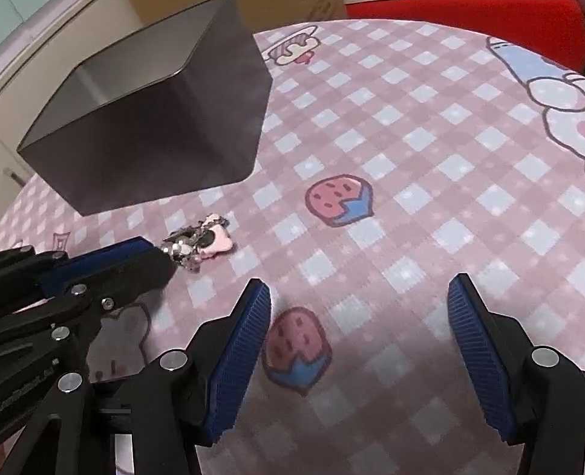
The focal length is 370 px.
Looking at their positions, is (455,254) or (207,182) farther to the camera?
(207,182)

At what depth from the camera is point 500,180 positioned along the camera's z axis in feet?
0.45

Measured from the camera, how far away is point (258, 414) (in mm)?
126

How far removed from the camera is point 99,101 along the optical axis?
257 mm

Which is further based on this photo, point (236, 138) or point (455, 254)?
point (236, 138)

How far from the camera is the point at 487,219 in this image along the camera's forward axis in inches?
5.14

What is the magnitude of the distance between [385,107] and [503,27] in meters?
1.05

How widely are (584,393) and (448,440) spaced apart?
0.177ft

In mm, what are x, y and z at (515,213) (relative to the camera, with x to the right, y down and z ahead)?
(86, -8, 127)

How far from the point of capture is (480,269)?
0.12 meters

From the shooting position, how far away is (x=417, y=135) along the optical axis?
0.17 m

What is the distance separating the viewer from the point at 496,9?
32.41 inches

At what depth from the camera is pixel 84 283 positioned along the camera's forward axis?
0.14 m

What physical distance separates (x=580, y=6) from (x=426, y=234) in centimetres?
131.2

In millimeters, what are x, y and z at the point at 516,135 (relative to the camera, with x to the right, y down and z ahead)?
(101, -45, 143)

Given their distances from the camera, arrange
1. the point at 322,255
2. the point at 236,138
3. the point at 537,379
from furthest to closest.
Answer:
1. the point at 236,138
2. the point at 322,255
3. the point at 537,379

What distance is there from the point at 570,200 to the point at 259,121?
166mm

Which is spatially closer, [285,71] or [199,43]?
[199,43]

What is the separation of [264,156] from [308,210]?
4.9cm

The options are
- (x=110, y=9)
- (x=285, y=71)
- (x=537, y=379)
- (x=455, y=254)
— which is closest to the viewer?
(x=537, y=379)

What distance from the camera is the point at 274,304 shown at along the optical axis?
147 mm

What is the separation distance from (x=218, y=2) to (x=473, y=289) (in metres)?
0.21

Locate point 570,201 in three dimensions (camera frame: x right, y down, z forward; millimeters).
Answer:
(109, -12, 118)
